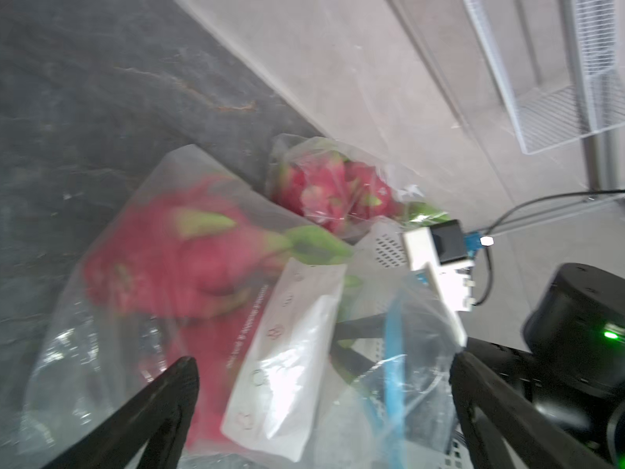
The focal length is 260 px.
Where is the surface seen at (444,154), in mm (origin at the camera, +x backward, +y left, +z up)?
(-597, -312, 177)

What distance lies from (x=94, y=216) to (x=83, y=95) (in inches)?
4.51

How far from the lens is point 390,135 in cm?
56.3

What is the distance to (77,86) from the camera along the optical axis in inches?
10.02

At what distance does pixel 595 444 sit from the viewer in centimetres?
16.9

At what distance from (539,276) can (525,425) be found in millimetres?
890

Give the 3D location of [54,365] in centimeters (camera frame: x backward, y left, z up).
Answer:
(-20.1, 18.4, -8.7)

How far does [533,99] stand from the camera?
0.448 m

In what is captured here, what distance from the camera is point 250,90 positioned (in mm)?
416

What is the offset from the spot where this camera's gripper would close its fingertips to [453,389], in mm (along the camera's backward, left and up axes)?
(0, -48, -7)

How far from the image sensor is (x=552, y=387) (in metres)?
0.175

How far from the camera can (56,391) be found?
19.9 centimetres

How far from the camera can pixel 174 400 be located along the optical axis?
0.287 feet

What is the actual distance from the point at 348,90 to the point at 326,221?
0.306m

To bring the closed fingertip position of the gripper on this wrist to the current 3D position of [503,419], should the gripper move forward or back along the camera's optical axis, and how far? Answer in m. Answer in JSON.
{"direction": "back", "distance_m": 0.028}

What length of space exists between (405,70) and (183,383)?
516mm

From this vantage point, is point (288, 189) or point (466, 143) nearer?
point (288, 189)

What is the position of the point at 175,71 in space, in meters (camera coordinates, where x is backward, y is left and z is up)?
(-0.331, 0.171, 0.192)

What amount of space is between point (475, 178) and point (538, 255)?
314 millimetres

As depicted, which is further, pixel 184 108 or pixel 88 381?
pixel 184 108

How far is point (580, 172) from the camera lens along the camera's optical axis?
608 millimetres

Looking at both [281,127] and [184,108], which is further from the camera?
[281,127]

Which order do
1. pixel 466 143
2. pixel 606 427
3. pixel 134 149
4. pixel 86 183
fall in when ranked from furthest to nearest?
pixel 466 143
pixel 134 149
pixel 86 183
pixel 606 427

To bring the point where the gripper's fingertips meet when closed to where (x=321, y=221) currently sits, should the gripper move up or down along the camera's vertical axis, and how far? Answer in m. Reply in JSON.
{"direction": "up", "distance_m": 0.061}

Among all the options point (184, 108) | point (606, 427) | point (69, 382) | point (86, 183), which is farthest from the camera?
point (184, 108)

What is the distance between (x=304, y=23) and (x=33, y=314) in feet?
1.486

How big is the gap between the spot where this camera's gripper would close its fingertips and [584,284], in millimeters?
178
